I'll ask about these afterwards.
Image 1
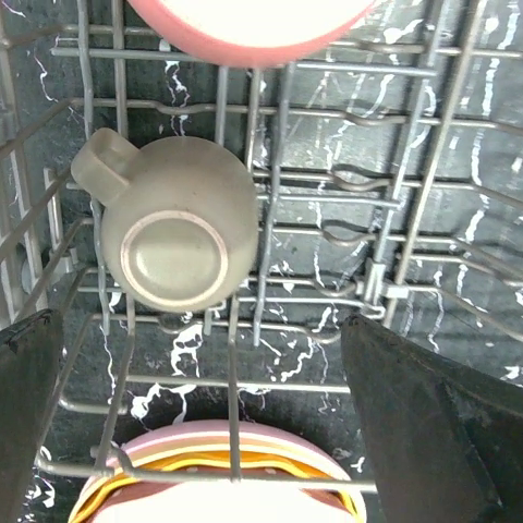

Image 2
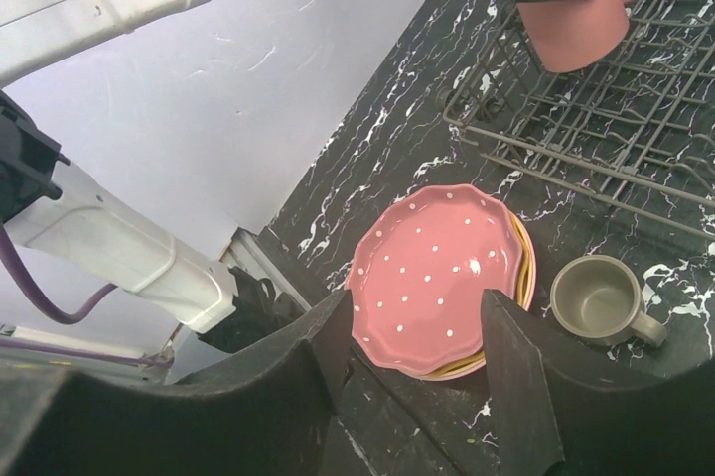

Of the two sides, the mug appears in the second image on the right.
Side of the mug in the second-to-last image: left.
